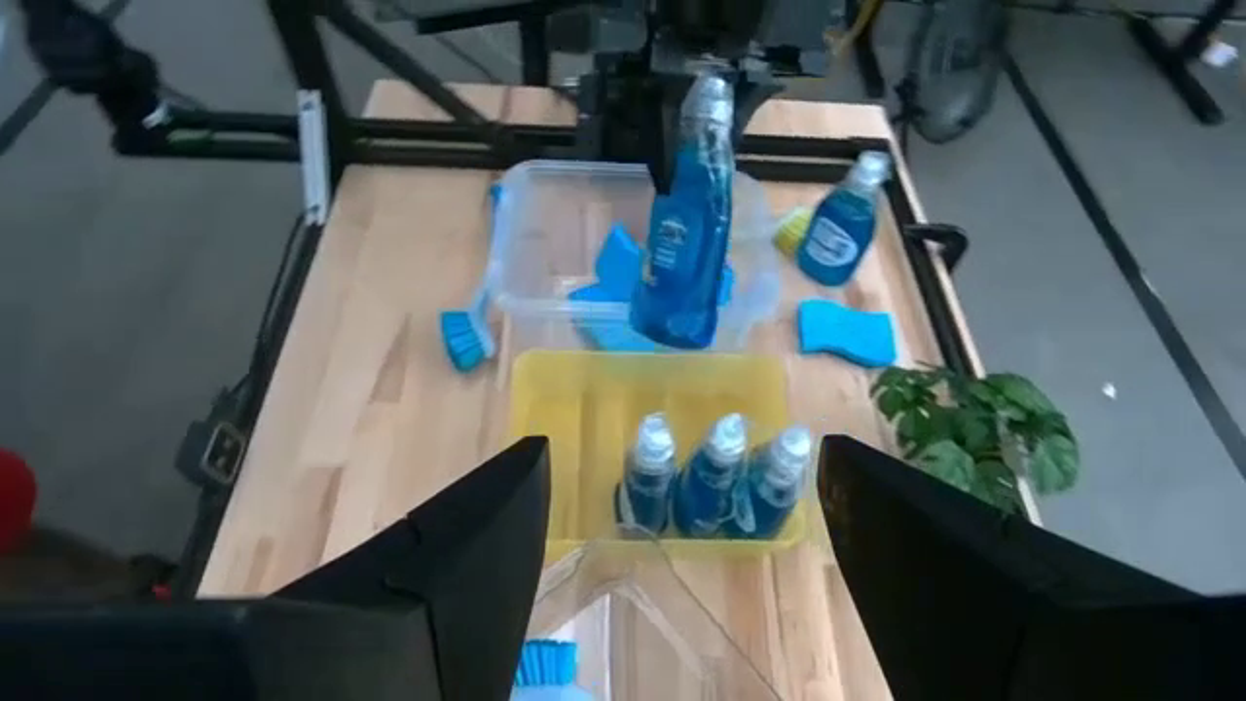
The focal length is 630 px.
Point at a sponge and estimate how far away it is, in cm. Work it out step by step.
Location: (843, 333)
Edges: (796, 323), (896, 343)
Size in pixels = sqrt((896 - 796)^2 + (343 - 323)^2) = 102 px
Actual size: about 11.1 cm
Distance = focal length * actual size / size in pixels = 630 * 11.1 / 102 = 68.6 cm
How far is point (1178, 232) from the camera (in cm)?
212.4
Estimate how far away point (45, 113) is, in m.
2.07
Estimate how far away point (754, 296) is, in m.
0.56
